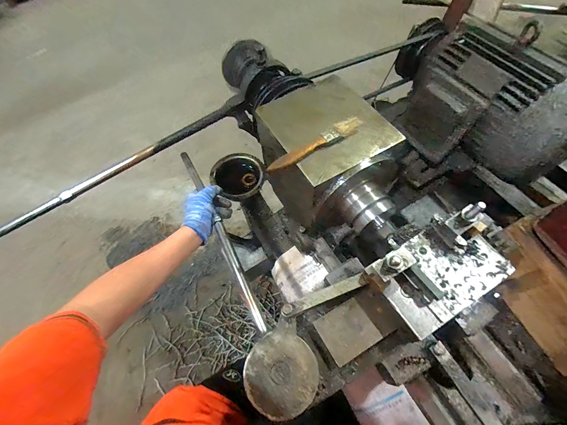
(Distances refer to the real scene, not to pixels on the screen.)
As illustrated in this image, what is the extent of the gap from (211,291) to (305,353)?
1025 millimetres

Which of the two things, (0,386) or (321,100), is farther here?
(321,100)

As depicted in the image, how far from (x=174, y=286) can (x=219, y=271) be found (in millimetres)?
223

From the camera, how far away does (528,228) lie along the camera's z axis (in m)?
0.447

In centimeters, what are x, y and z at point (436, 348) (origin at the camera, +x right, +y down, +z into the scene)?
(21.3, 19.1, 38.2)

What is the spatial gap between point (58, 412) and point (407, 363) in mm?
394

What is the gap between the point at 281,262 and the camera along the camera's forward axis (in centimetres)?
61.7

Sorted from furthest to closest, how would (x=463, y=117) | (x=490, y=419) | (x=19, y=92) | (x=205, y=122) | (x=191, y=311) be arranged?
(x=191, y=311), (x=205, y=122), (x=463, y=117), (x=490, y=419), (x=19, y=92)

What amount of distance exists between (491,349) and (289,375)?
0.308 metres

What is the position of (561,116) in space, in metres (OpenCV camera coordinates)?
(0.432, -0.149, 0.425)

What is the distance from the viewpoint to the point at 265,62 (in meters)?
0.509

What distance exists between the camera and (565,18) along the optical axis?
101.4 centimetres

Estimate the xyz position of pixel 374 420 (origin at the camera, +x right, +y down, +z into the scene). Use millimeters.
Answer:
(154, 353, 464)

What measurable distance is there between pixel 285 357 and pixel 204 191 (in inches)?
12.51

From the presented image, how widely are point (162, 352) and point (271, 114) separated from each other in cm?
121.1

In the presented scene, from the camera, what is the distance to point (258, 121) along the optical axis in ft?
1.559

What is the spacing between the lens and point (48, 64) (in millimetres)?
275

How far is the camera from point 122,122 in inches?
20.70

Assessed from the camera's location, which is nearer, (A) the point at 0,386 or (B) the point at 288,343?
(A) the point at 0,386

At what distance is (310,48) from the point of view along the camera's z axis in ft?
3.403

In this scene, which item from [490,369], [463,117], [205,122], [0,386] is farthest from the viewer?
[205,122]

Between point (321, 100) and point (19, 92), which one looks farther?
point (321, 100)

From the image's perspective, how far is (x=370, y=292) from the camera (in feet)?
1.367
